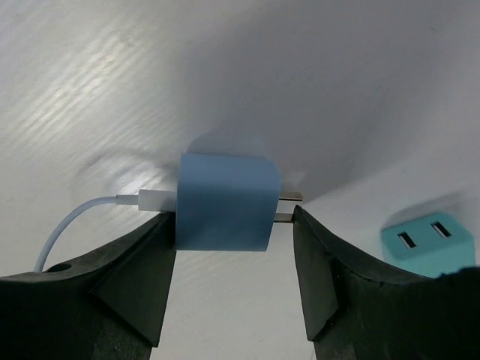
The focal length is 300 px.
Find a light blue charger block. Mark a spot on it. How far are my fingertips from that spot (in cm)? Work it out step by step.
Where the fingertips would meet: at (235, 215), depth ≈ 14.9 cm
Light blue charger block: at (227, 194), depth ≈ 11.9 cm
Forward = object depth - fingertip depth = 11.9 - 14.9 = -3.0 cm
Right of the fingertips ≈ -0.2 cm
Down from the fingertips ≈ -1.2 cm
Distance = √(forward² + right² + down²) = √((-3.0)² + (-0.2)² + (-1.2)²) = 3.2 cm
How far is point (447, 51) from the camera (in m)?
0.12
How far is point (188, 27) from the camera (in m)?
0.11
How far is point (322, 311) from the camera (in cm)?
9.2
